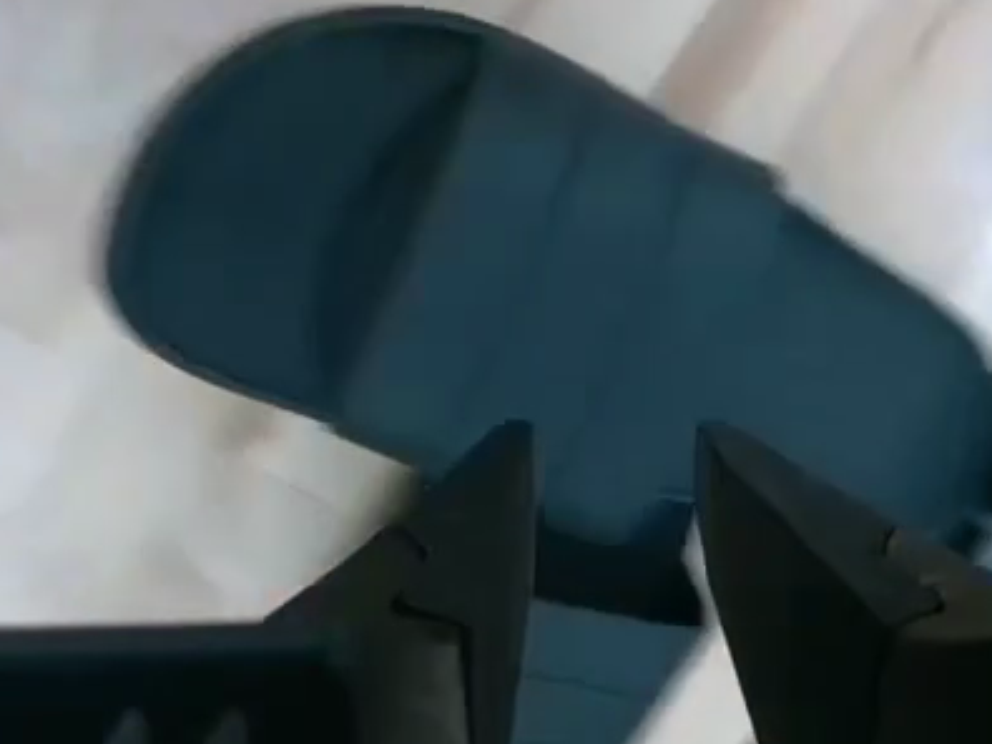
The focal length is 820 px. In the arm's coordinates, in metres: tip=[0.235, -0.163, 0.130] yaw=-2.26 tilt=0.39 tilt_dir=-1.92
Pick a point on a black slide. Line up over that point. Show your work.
Black slide: at (435, 250)
Spot straight below the gripper: (498, 360)
Gap right in the image ≈ -0.011 m
Gap up in the image ≈ 0.023 m
Image right, in the arm's axes = (cos(yaw), sin(yaw)) = (cos(-2.26), sin(-2.26)) = (-0.636, -0.772)
Image up, in the arm's axes = (-sin(yaw), cos(yaw)) = (0.772, -0.636)
Move = gap right × image right + gap up × image up = -0.011 × (-0.636, -0.772) + 0.023 × (0.772, -0.636) = (0.025, -0.006) m
New position = tip + move = (0.235, -0.163) + (0.025, -0.006) = (0.260, -0.169) m
Distance to move = √(0.025² + (-0.006)²) = 0.026 m
Lined up before moving (within 0.02 m)? 0.026 ≥ 0.02, so no
